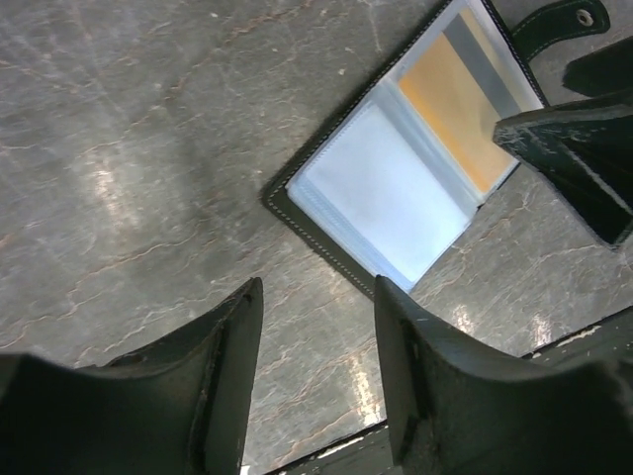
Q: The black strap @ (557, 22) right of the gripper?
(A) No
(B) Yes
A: B
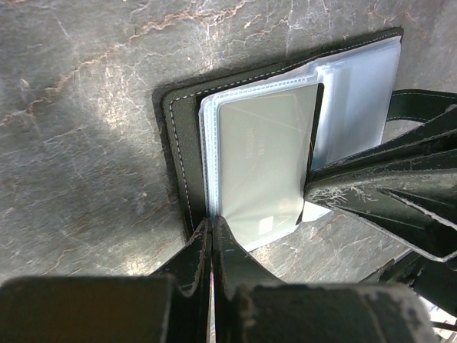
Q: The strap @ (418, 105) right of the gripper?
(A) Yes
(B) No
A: A
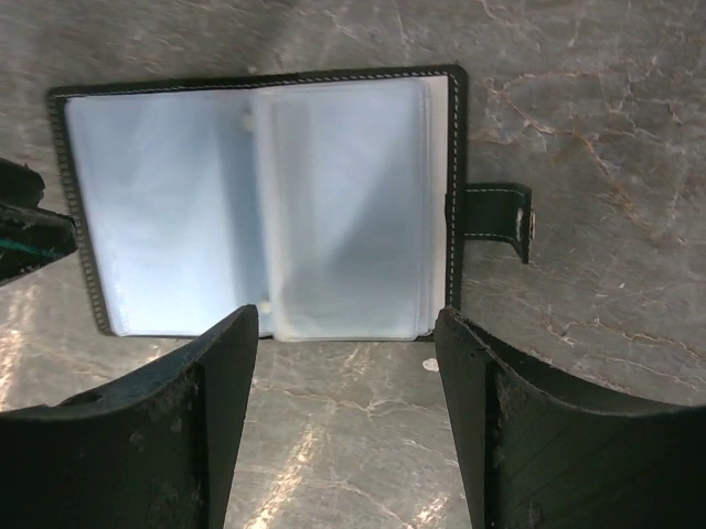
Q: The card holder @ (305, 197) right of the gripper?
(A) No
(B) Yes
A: A
